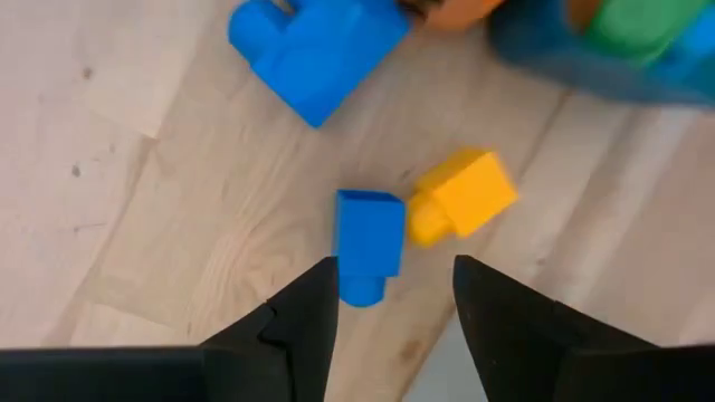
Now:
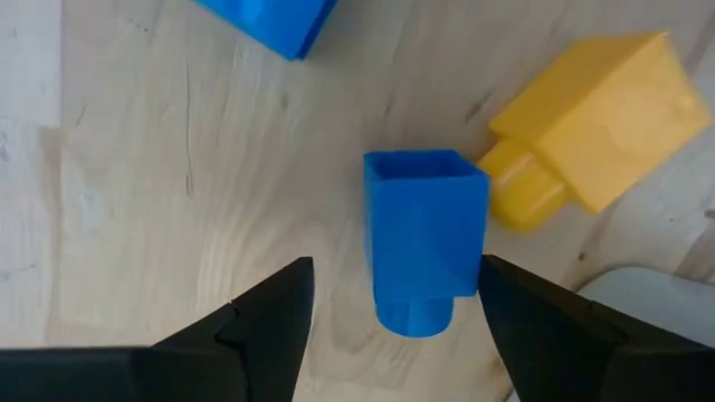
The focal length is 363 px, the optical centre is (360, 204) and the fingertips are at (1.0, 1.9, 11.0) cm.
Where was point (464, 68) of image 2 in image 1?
[402, 149]
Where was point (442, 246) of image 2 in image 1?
[378, 240]
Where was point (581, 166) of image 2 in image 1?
[455, 210]
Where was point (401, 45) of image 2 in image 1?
[370, 131]
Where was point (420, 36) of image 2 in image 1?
[381, 128]
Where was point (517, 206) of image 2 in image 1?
[423, 229]
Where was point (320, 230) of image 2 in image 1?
[301, 233]
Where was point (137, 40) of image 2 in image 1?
[222, 102]
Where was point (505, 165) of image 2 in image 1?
[418, 205]
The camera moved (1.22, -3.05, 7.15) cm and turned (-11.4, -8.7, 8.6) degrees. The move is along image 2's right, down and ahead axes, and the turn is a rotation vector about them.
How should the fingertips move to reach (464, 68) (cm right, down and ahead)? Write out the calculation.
Same point in image 1: (402, 149)
Lens distortion: small
Without the rotation = (402, 149) rotated by (11.4, 8.7, -8.6) degrees = (448, 58)
Parallax in x = 448 − 464 = -16 px
Pixels from centre = 448 − 360 = 88 px
Depth = (focal length × move right − pixels from centre × move ahead) / parallax = (363 × 1.22 − 88 × 7.15) / (-16) = (442.86 − 629.2) / (-16) = -186.34 / (-16) = 11.6 cm
Right of the camera = (x − centre x) × depth / focal length = (464 − 360) × 11.6 / 363 = 3.3 cm
Down from the camera = (y − centre y) × depth / focal length = (68 − 204) × 11.6 / 363 = -4.3 cm
From the fingertips = (right, down, depth) − fingertips = (3.3, -4.3, 11.6) − (1.0, 1.9, 11.0) = (2.3, -6.2, 0.6) cm
Between the fingers? no
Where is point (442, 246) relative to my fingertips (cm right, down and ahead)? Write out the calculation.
Same point in image 1: (378, 240)
Lens distortion: small
Without the rotation = (378, 240) rotated by (11.4, 8.7, -8.6) degrees = (434, 160)
Parallax in y = 160 − 246 = -86 px
Pixels from centre = 160 − 204 = -44 px
Depth = (focal length × move down − pixels from centre × move ahead) / parallax = (363 × (-3.05) − (-44) × 7.15) / (-86) = (-1107.15 − (-314.6)) / (-86) = -792.55 / (-86) = 9.2 cm
Right of the camera = (x − centre x) × depth / focal length = (442 − 360) × 9.2 / 363 = 2.1 cm
Down from the camera = (y − centre y) × depth / focal length = (246 − 204) × 9.2 / 363 = 1.1 cm
From the fingertips = (right, down, depth) − fingertips = (2.1, 1.1, 9.2) − (1.0, 1.9, 11.0) = (1.1, -0.8, -1.8) cm
Between the fingers? maybe
